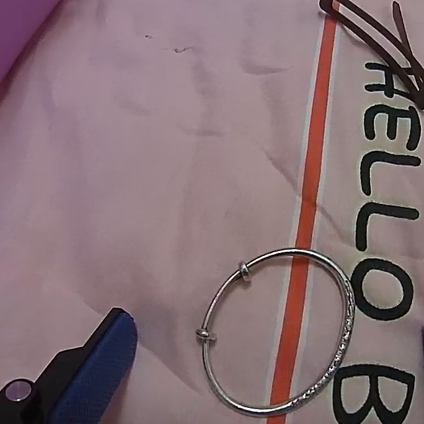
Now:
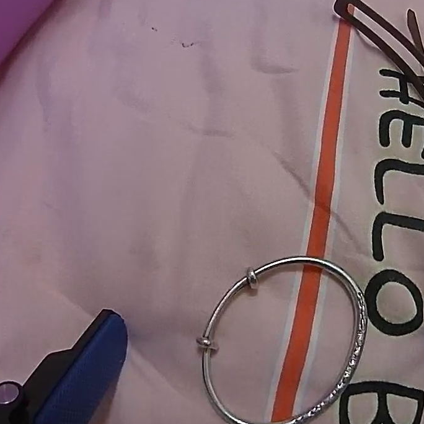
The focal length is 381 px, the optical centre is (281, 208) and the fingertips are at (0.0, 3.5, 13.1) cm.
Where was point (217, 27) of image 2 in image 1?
[208, 31]
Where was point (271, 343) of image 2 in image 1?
[266, 331]
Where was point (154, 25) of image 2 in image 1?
[148, 33]
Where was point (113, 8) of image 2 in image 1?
[109, 18]
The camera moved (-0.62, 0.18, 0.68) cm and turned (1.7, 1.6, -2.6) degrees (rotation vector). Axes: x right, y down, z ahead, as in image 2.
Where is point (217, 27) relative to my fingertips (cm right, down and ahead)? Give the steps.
Same point in image 1: (208, 31)
Lens distortion: significant, but it mostly cancels in the depth
Without the rotation = (208, 31) rotated by (-1.7, -1.6, 2.6) degrees = (206, 40)
Parallax in y = 40 - 27 = 13 px
Pixels from centre = 40 - 208 = -168 px
Depth = (focal length × move down - pixels from centre × move ahead) / parallax = (381 × 0.18 - (-168) × 0.68) / 13 = (68.58 - (-114.24)) / 13 = 182.82 / 13 = 14.1 cm
Right of the camera ≈ -2.6 cm
Down from the camera ≈ -7.3 cm
Offset = (right, down, depth) - fingertips = (-2.6, -7.3, 14.1) - (0.0, 3.5, 13.1) = (-2.6, -10.8, 1.0) cm
Between the fingers? no
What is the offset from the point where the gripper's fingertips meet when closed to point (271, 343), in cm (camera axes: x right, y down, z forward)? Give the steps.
Same point in image 1: (266, 331)
Lens distortion: small
Without the rotation = (266, 331) rotated by (-1.7, -1.6, 2.6) degrees = (249, 343)
Parallax in x = 249 - 271 = -22 px
Pixels from centre = 249 - 281 = -32 px
Depth = (focal length × move right - pixels from centre × move ahead) / parallax = (381 × (-0.62) - (-32) × 0.68) / (-22) = (-236.22 - (-21.76)) / (-22) = -214.46 / (-22) = 9.7 cm
Right of the camera ≈ -0.2 cm
Down from the camera ≈ 3.6 cm
Offset = (right, down, depth) - fingertips = (-0.2, 3.6, 9.7) - (0.0, 3.5, 13.1) = (-0.2, 0.1, -3.4) cm
Between the fingers? maybe
